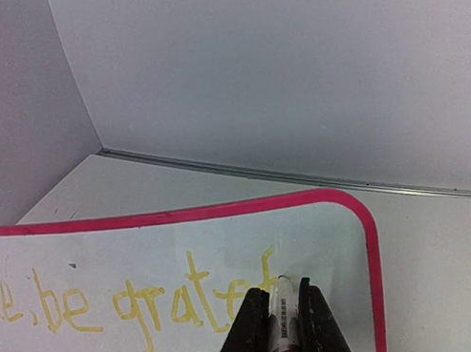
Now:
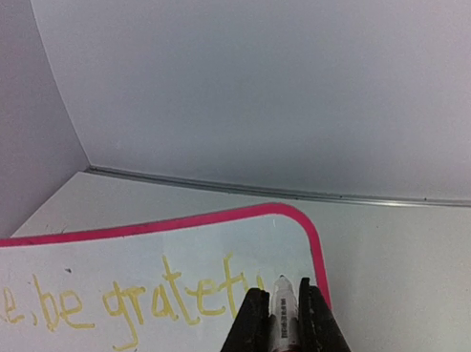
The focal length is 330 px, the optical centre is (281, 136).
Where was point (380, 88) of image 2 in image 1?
[414, 69]
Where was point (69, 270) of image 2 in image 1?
[74, 265]
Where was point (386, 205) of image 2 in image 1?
[415, 195]
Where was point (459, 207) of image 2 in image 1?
out of view
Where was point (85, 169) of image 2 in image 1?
[98, 152]
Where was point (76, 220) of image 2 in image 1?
[87, 205]
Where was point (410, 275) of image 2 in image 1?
[441, 270]
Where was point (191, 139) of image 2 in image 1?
[209, 121]
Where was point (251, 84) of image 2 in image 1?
[276, 62]
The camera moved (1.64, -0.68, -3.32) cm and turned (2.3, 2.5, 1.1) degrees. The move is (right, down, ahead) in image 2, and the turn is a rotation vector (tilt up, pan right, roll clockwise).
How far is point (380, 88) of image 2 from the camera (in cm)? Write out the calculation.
In image 1: (414, 69)
Lens distortion: too large to triangulate
Depth by eye: about 46.0 cm
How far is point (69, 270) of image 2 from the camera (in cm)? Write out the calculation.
In image 1: (74, 265)
Lens distortion: too large to triangulate
Depth by eye: about 17.6 cm
